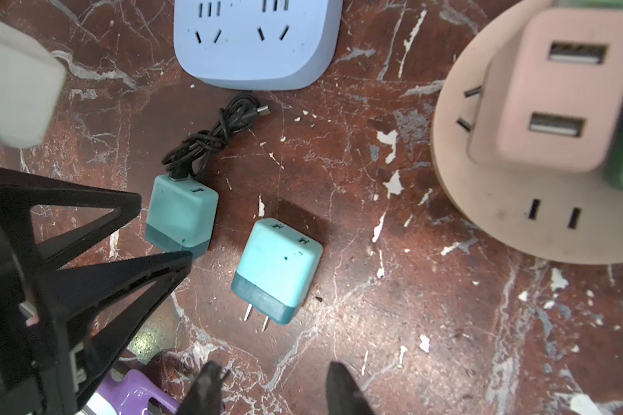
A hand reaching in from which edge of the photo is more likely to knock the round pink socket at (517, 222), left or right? right
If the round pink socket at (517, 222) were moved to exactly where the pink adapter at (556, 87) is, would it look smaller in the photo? no
